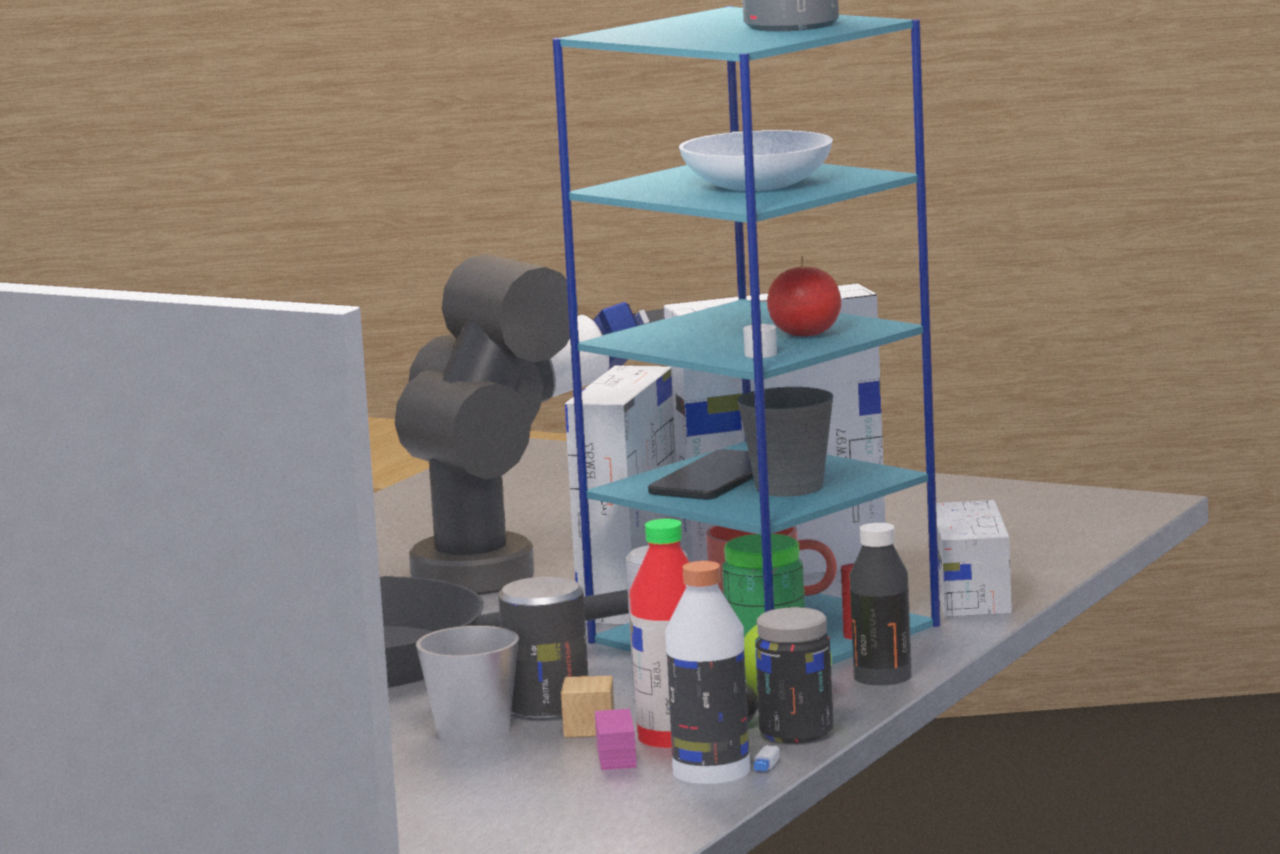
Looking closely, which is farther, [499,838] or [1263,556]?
[1263,556]

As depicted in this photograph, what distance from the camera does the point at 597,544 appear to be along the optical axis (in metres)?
3.360

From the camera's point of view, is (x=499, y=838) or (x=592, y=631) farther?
(x=592, y=631)

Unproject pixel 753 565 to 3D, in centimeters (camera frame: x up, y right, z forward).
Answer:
(-12.3, 10.1, 320.0)

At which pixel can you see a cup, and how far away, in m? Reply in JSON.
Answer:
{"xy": [470, 681], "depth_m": 3.036}

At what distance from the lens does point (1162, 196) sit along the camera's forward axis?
18.594 feet

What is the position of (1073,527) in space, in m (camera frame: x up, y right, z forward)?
(-0.101, 0.436, 3.618)

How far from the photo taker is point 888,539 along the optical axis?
3.136 metres

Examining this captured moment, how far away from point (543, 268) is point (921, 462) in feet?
7.660

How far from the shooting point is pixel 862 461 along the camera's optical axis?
333.9 cm

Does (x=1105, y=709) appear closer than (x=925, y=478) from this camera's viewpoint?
No

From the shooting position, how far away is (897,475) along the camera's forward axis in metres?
3.283

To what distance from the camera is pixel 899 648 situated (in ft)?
10.336

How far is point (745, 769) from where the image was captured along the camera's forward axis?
2.943 m

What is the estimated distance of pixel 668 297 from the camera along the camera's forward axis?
564.4 cm

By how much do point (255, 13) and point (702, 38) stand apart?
245.4 centimetres

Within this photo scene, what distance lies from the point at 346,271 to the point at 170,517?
10.580ft

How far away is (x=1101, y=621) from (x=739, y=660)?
2984 mm

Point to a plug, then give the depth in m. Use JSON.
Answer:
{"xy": [766, 758], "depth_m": 2.951}
